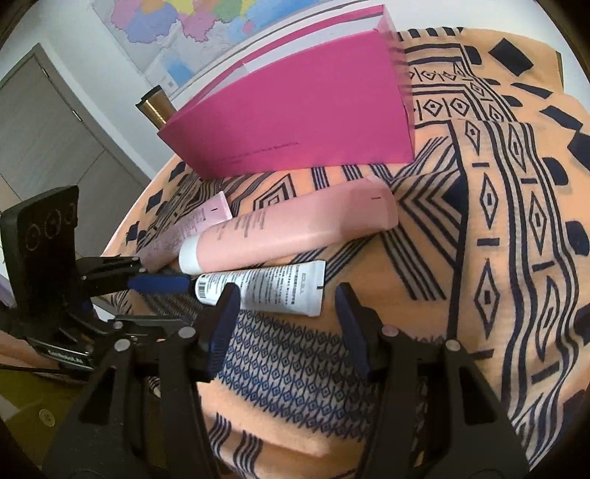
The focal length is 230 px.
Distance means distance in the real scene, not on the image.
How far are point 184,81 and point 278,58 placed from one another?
15.52 inches

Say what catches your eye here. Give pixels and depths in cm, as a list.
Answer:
- box (295, 110): 15.5 cm
- gold cylinder (157, 107): 43.6 cm
- white tube (269, 287): 13.6 cm
- salmon tube (295, 228): 14.0 cm

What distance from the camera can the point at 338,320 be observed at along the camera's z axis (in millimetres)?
114

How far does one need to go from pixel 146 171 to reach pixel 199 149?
1.343 meters

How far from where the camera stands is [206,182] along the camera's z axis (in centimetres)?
31.6

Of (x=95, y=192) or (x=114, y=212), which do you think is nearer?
(x=95, y=192)

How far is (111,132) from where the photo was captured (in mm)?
1018

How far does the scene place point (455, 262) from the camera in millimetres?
96

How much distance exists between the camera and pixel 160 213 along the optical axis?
34.0 cm

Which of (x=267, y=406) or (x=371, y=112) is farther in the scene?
(x=371, y=112)

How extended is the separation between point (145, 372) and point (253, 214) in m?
0.126

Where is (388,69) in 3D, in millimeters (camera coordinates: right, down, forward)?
(60, -95, 98)

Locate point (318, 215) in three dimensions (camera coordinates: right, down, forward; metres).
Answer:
(0.020, -0.010, 0.141)

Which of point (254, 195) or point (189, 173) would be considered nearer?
point (254, 195)

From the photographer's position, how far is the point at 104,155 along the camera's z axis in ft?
3.361

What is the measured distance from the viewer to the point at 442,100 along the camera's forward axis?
171mm

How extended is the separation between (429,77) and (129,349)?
380 mm

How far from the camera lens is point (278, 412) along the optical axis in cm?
9.4
